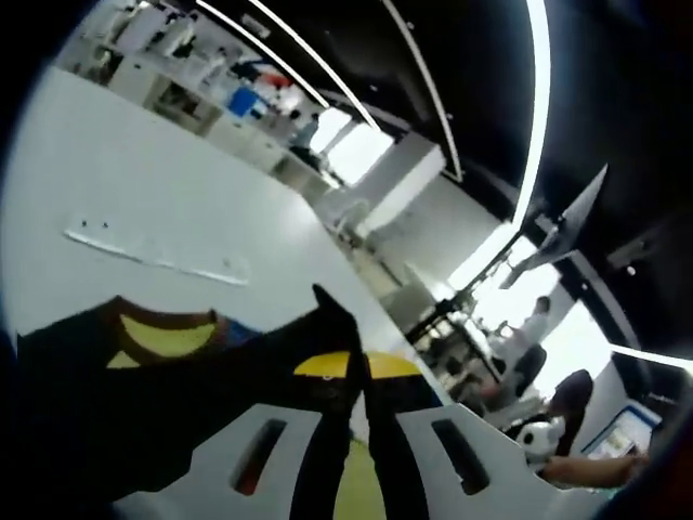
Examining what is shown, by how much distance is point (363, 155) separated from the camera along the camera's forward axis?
4992 mm

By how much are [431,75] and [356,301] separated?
123.61 inches

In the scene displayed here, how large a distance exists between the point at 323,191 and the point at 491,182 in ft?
9.939

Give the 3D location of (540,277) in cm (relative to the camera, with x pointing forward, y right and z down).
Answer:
(324.9, 343.0, 42.4)

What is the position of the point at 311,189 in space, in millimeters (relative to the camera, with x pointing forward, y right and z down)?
(2611, -527, -778)

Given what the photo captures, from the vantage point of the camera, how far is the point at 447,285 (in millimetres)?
4087

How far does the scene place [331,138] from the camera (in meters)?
5.313

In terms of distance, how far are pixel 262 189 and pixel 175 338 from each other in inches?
23.86

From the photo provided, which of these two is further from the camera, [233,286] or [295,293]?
[295,293]

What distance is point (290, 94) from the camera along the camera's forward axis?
15.525ft

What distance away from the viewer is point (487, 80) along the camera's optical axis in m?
1.658

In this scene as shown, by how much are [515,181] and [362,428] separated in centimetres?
386.8

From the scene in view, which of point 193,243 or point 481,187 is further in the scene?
point 481,187

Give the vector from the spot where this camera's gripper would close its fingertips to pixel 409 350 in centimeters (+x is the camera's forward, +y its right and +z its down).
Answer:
(44.2, 14.6, 20.3)

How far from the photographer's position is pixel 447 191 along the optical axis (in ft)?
14.809

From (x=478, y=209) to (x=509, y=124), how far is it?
2.333m

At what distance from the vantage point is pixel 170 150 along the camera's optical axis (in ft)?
1.215

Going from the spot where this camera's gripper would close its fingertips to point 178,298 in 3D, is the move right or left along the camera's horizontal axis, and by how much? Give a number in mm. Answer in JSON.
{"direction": "left", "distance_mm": 191}

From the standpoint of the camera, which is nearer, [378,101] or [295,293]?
[295,293]

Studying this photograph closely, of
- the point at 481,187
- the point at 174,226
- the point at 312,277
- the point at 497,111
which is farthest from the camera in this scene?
the point at 481,187

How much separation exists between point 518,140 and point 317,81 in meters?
4.918

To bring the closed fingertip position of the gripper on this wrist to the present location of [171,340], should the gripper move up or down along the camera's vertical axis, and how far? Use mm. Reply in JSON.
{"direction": "down", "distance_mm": 27}

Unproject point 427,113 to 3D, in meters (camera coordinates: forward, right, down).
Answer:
(3.240, 1.205, -2.399)

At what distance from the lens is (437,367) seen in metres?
2.017

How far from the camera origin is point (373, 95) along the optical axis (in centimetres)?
393.5

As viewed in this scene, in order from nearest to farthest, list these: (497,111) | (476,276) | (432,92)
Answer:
1. (476,276)
2. (497,111)
3. (432,92)

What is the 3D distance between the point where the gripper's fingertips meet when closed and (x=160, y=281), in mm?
222
